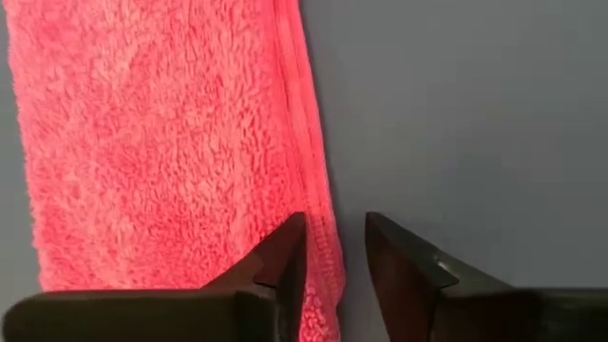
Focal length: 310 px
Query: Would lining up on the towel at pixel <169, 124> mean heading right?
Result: No
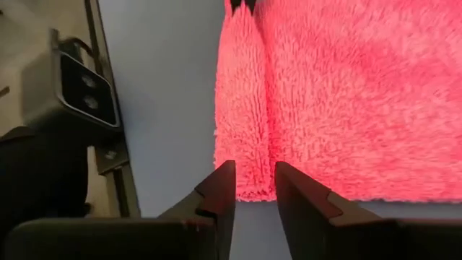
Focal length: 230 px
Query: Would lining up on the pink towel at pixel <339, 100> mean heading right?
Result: Yes
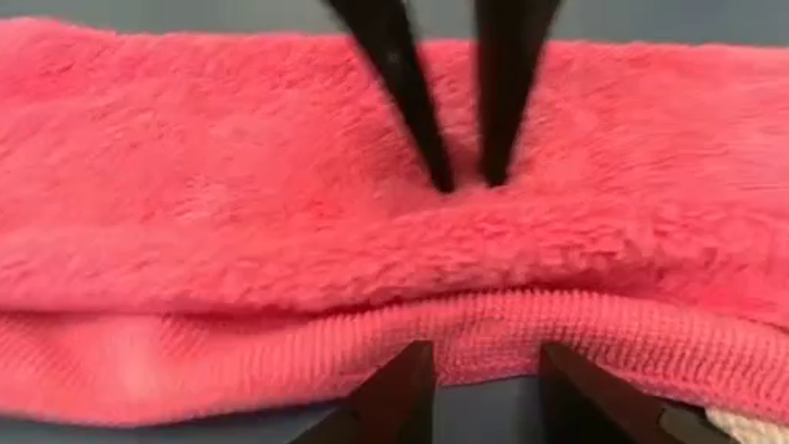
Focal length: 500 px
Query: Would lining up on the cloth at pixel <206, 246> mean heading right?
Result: No
